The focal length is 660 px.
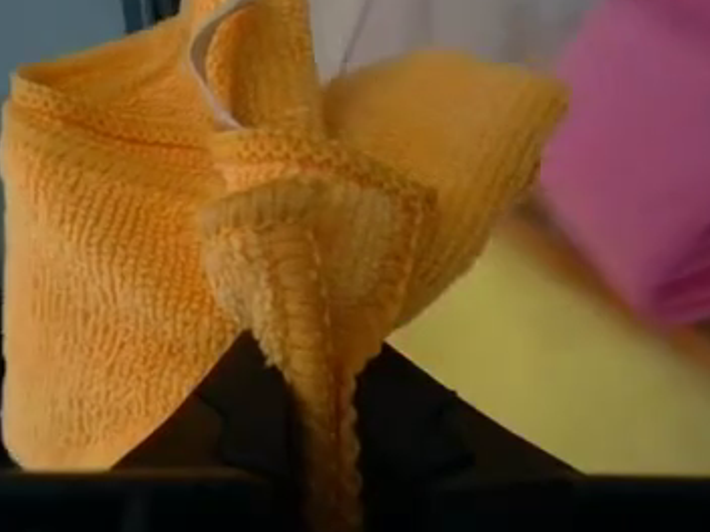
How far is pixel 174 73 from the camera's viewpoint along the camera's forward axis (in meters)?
0.109

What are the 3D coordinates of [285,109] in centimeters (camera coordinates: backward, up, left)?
(-10.2, 2.5, 1.1)

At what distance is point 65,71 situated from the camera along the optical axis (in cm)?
11.1

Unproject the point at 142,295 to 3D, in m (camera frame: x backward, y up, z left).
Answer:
(-0.096, -0.004, 0.033)

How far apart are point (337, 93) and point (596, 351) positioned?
4.68 inches

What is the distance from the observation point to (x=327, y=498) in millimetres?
74

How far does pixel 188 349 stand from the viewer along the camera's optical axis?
9.6 cm

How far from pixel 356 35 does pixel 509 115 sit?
187 millimetres

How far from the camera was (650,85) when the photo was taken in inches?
6.66

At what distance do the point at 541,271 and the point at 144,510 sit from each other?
17.9 centimetres

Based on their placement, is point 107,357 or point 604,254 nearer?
point 107,357

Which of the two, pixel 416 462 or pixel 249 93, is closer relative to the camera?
pixel 416 462

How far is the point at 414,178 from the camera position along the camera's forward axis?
0.317 feet

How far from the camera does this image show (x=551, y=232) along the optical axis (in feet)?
0.661

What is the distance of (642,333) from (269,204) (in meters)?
0.142

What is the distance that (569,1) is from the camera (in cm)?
22.6

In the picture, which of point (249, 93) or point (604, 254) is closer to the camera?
point (249, 93)
